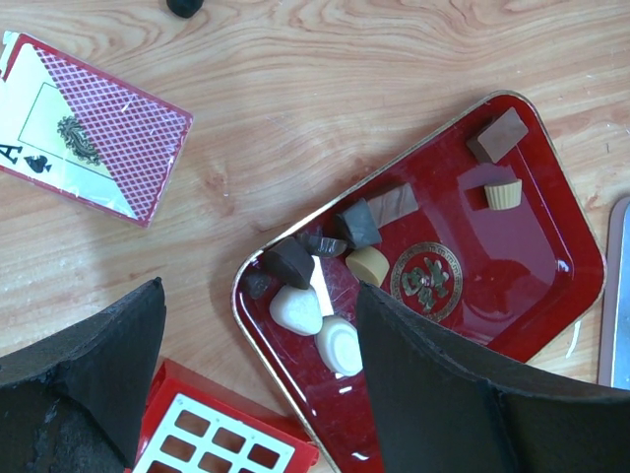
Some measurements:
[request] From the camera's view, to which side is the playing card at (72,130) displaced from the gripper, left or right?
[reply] left
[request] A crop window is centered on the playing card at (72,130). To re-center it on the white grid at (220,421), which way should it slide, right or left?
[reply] right
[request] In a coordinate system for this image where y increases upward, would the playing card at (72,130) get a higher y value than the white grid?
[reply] yes
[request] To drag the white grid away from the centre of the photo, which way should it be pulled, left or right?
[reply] left
